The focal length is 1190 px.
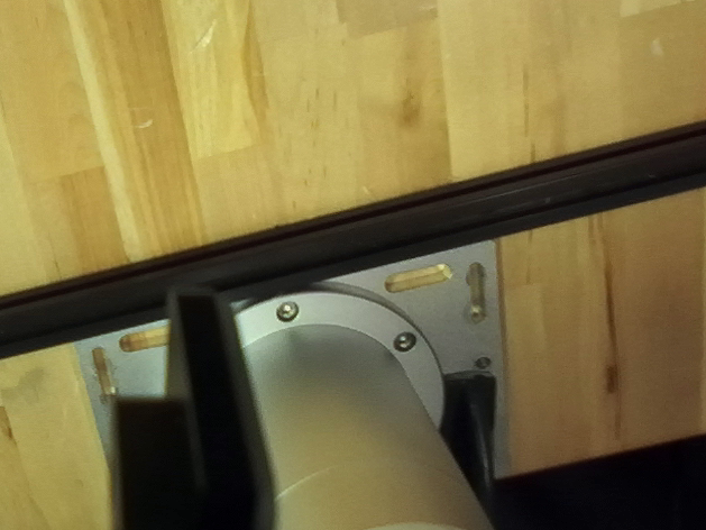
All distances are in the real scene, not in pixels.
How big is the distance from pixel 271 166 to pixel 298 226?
0.030 m

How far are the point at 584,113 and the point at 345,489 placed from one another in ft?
0.664

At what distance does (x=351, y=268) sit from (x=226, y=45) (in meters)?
0.110

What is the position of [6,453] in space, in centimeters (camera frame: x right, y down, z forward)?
(-15.8, 8.6, 52.6)

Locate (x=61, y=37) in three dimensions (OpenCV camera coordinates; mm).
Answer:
(-112, -89, 457)

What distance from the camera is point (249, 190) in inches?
19.82

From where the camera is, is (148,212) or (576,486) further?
(576,486)

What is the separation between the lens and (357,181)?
515mm

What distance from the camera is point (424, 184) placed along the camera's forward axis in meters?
0.522

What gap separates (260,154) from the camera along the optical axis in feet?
1.635

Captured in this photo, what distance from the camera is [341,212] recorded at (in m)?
0.519

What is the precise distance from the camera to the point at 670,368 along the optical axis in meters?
0.589

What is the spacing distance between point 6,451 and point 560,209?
0.263 m

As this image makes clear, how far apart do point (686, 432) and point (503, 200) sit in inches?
6.46

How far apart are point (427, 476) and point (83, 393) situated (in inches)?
7.06

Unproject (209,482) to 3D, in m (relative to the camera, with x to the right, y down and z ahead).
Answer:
(-0.013, 0.020, 0.107)

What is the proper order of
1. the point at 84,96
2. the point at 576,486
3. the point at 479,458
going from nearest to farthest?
1. the point at 84,96
2. the point at 479,458
3. the point at 576,486

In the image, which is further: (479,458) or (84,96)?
(479,458)

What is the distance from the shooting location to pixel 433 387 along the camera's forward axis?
533mm

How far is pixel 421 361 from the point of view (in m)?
0.536

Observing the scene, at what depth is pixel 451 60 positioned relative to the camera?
50.3 centimetres

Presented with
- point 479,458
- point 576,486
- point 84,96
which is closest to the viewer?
point 84,96
